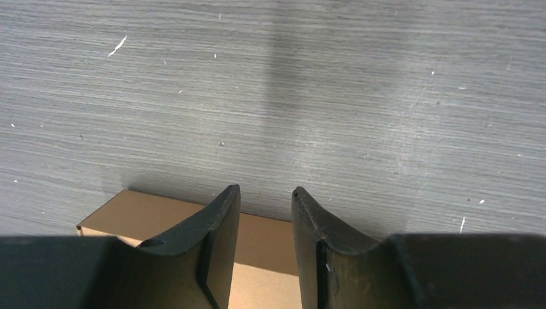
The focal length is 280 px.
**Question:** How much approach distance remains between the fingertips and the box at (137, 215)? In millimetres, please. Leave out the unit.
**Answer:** 36

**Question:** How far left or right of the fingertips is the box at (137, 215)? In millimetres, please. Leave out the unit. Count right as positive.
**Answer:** -113

